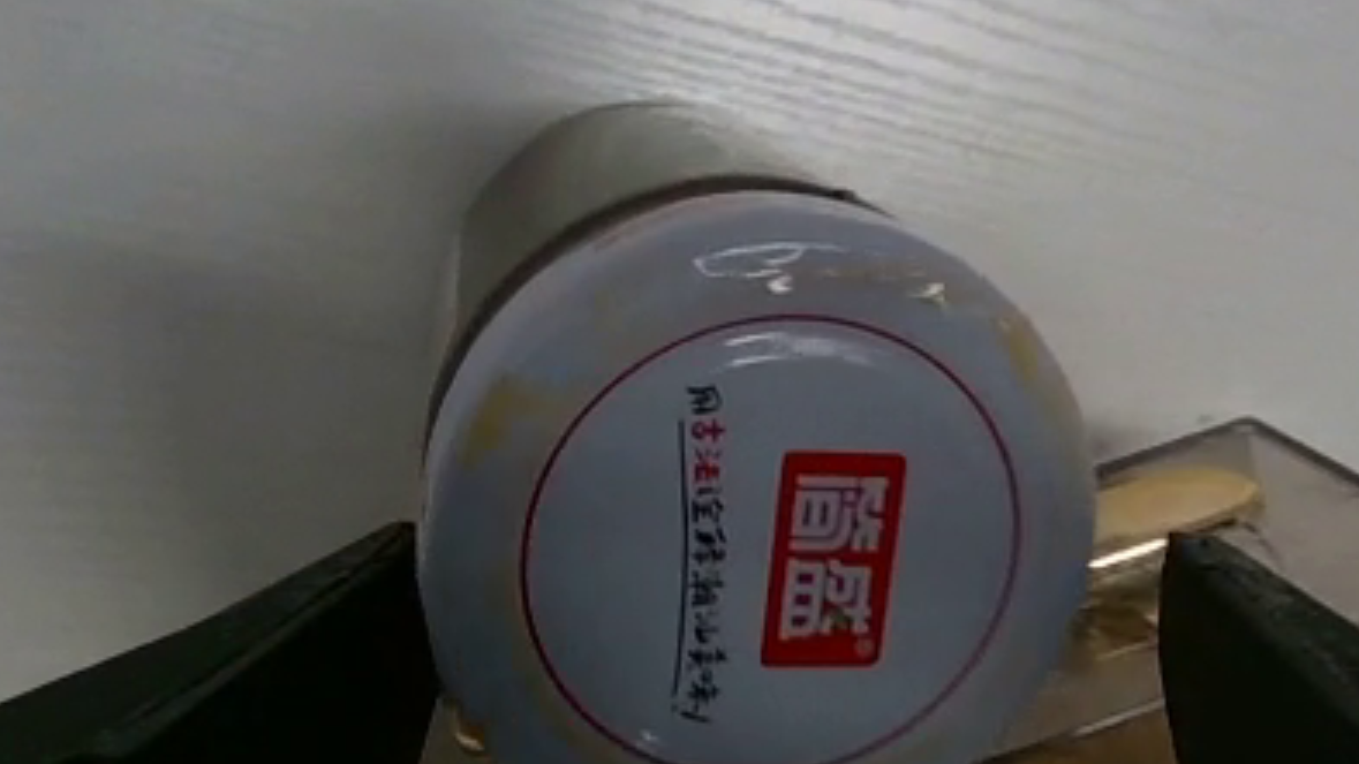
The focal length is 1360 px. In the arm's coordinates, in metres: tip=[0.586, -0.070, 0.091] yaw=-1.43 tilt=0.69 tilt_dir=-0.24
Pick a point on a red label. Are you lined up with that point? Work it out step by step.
Red label: pixel (838, 530)
Going straight down, the gripper lands at: (797, 560)
Error right in the picture ≈ -0.003 m
Error up in the picture ≈ 0.014 m
Picture right, in the arm's axes = (cos(yaw), sin(yaw)) = (cos(-1.43), sin(-1.43)) = (0.140, -0.990)
Picture up, in the arm's axes = (-sin(yaw), cos(yaw)) = (0.990, 0.140)
Move = error right × picture right + error up × picture up = -0.003 × (0.140, -0.990) + 0.014 × (0.990, 0.140) = (0.013, 0.005) m
Goal = tip + move = (0.586, -0.070) + (0.013, 0.005) = (0.599, -0.065) m
Length of the move = √(0.013² + 0.005²) = 0.014 m
Lined up (within 0.02 m)? 0.014 < 0.02, so yes
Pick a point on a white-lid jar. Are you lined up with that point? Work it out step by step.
White-lid jar: pixel (759, 513)
Going straight down, the gripper lands at: (797, 560)
Error right in the picture ≈ -0.010 m
Error up in the picture ≈ 0.016 m
Picture right, in the arm's axes = (cos(yaw), sin(yaw)) = (cos(-1.43), sin(-1.43)) = (0.140, -0.990)
Picture up, in the arm's axes = (-sin(yaw), cos(yaw)) = (0.990, 0.140)
Move = error right × picture right + error up × picture up = -0.010 × (0.140, -0.990) + 0.016 × (0.990, 0.140) = (0.014, 0.012) m
Goal = tip + move = (0.586, -0.070) + (0.014, 0.012) = (0.600, -0.058) m
Length of the move = √(0.014² + 0.012²) = 0.018 m
Lined up (within 0.02 m)? 0.018 < 0.02, so yes
